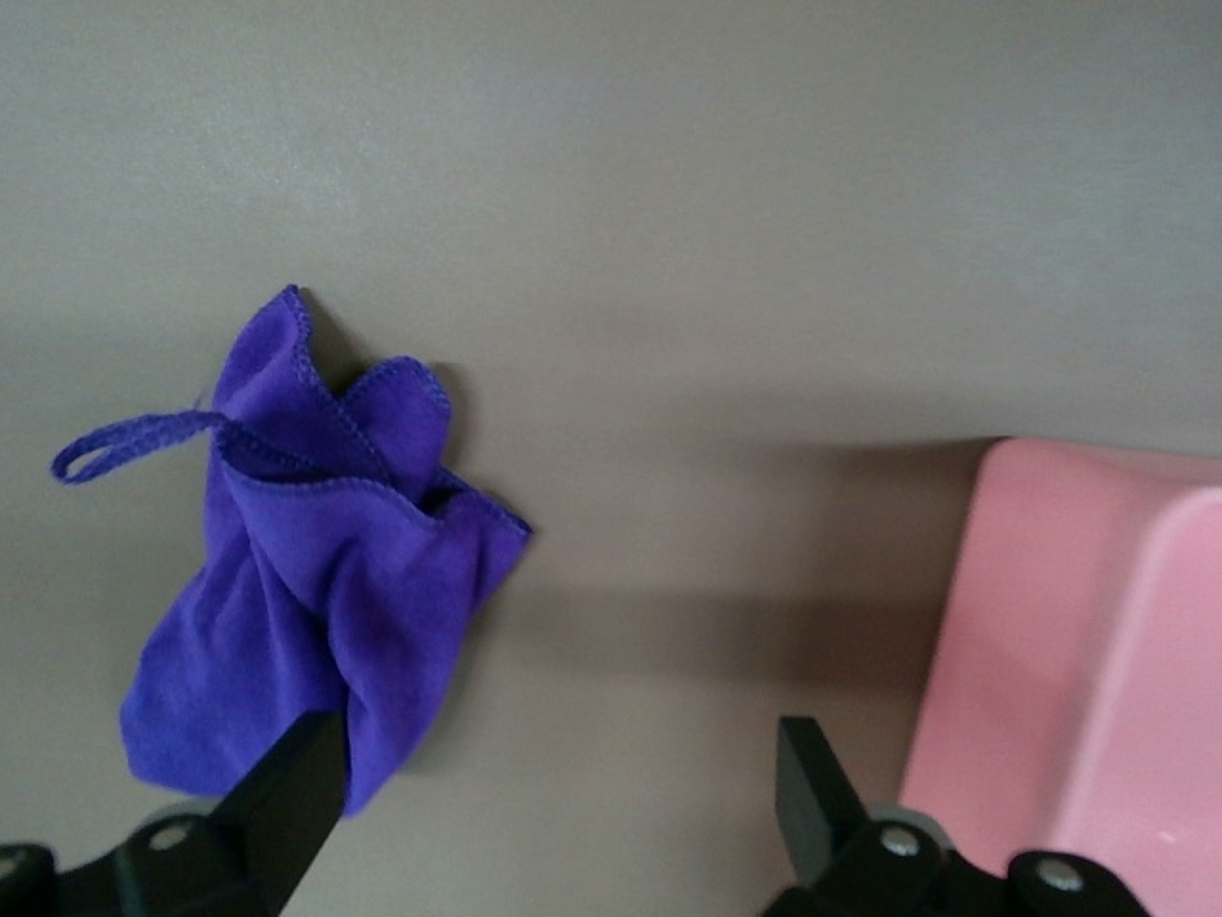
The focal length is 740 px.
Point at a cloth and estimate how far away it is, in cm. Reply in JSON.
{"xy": [354, 562], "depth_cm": 24.5}
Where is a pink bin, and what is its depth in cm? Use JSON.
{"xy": [1072, 726], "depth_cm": 18.5}
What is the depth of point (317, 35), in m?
0.24
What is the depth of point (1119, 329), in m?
0.25
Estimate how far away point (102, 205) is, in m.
0.25
